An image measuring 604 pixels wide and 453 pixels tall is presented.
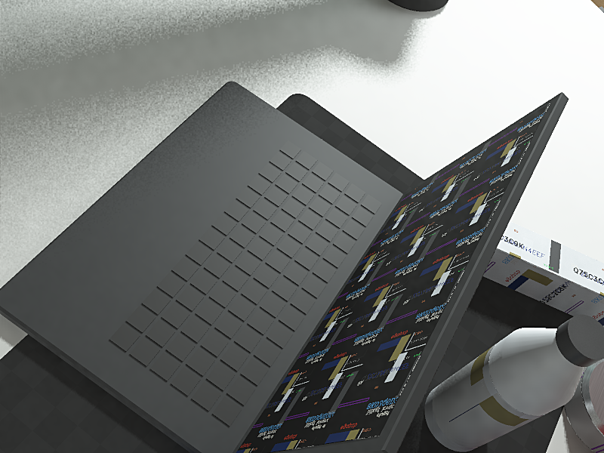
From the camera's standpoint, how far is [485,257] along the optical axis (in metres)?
0.382

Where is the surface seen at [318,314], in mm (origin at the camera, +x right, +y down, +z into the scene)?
(14, 74, 546)

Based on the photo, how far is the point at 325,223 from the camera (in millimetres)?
597

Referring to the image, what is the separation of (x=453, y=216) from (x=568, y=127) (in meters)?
0.404

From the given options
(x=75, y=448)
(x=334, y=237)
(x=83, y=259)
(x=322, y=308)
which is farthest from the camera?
(x=334, y=237)

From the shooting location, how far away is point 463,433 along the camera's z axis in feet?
1.641

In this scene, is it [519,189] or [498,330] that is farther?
[498,330]

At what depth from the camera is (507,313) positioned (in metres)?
0.617

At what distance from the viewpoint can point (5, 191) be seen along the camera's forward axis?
0.539 metres

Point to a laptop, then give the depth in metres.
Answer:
[273,280], 0.550 metres

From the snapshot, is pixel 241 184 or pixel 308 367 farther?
pixel 241 184

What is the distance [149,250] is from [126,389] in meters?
0.117

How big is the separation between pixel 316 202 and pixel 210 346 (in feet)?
0.580

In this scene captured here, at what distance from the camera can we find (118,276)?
1.685 feet

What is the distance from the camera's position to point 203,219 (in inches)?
22.19

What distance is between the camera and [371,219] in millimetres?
616

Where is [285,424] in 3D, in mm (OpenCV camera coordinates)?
(-11, 130, 424)

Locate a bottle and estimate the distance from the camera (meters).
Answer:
(513, 383), 0.431 meters

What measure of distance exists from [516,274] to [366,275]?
0.172 metres
